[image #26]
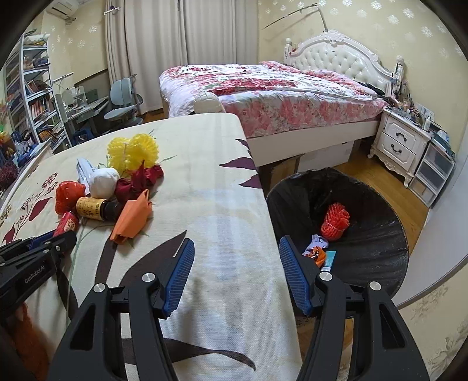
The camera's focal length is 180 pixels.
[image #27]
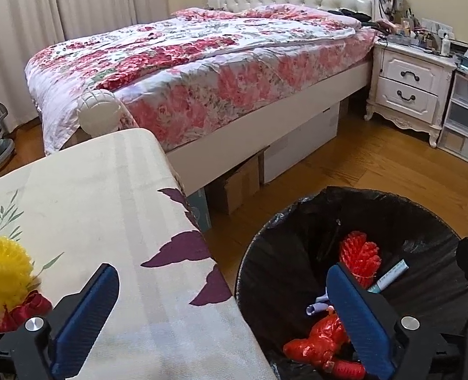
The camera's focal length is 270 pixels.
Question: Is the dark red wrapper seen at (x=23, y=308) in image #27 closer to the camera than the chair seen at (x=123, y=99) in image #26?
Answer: yes

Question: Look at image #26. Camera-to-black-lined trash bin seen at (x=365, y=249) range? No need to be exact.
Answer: 10 in

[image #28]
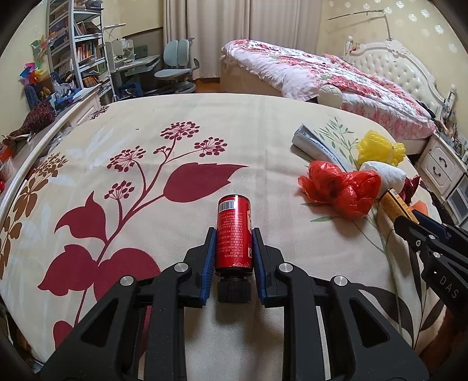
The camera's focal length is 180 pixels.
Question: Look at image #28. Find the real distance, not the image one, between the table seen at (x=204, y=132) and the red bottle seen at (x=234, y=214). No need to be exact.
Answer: 6 in

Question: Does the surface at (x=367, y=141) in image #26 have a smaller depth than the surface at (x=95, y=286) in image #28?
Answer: no

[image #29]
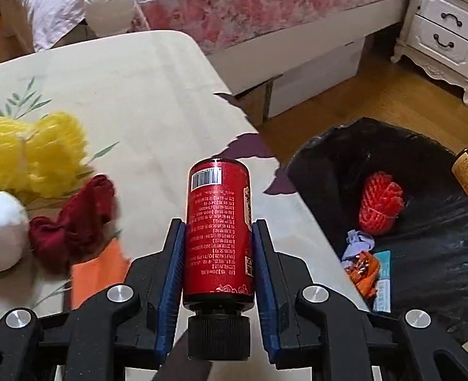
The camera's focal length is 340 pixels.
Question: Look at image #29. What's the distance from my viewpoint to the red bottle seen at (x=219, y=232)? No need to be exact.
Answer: 4 in

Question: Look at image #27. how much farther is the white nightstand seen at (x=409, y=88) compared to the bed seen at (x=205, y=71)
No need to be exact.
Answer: 26 in

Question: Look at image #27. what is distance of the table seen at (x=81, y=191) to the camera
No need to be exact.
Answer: 9 in

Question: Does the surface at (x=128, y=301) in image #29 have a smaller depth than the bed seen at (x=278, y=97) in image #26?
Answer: yes

